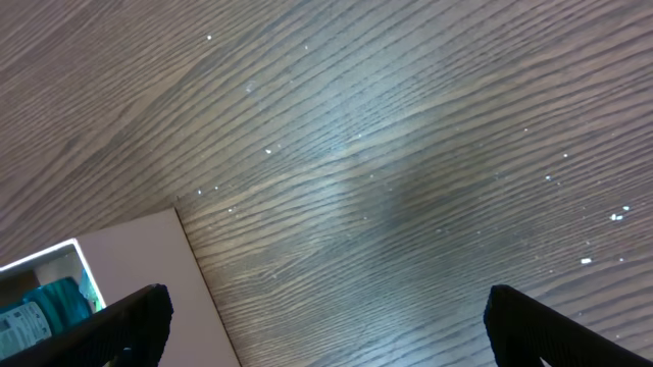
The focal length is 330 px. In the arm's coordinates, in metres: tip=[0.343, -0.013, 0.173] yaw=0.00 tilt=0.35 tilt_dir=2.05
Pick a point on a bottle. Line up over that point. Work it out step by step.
Bottle: pixel (53, 307)
Where the gripper would land: (361, 198)
Gap right in the picture ~ -0.283 m
Gap up in the picture ~ -0.109 m
Picture right, in the arm's axes = (cos(yaw), sin(yaw)) = (cos(0.00), sin(0.00)) = (1.000, 0.000)
Picture up, in the arm's axes = (-sin(yaw), cos(yaw)) = (0.000, 1.000)
Move = gap right * picture right + gap up * picture up = -0.283 * (1.000, 0.000) + (-0.109) * (0.000, 1.000) = (-0.283, -0.109) m
New position = tip + move = (0.343, -0.013) + (-0.283, -0.109) = (0.060, -0.122) m
Length of the move = sqrt((-0.283)**2 + (-0.109)**2) = 0.303 m
Lined up to begin with (within 0.02 m)? 0.303 >= 0.02, so no
